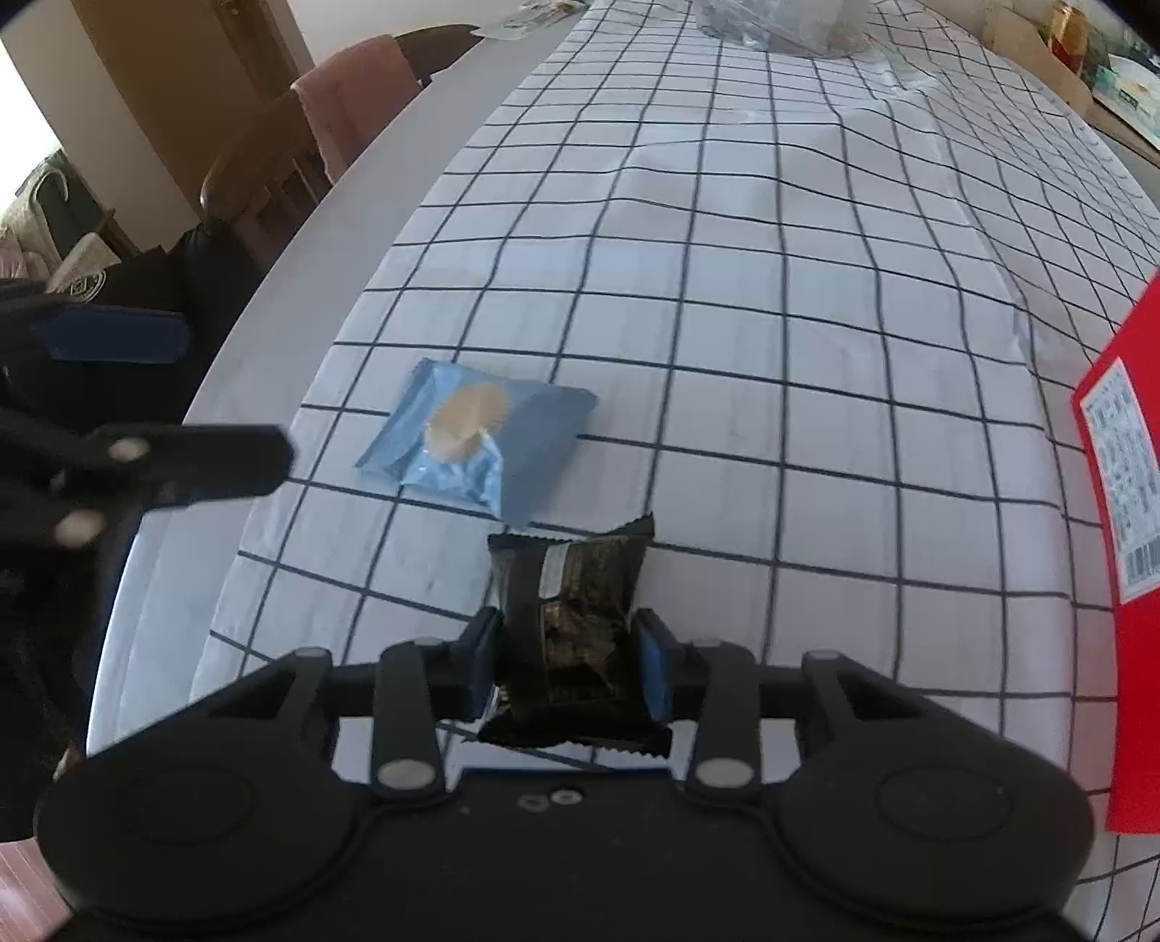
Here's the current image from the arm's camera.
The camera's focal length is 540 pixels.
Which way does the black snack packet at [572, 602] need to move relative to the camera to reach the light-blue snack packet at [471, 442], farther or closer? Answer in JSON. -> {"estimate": "farther"}
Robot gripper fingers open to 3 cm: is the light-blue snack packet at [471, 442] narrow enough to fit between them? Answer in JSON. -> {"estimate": false}
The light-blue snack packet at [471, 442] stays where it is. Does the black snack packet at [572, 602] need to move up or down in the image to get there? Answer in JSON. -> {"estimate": "up"}
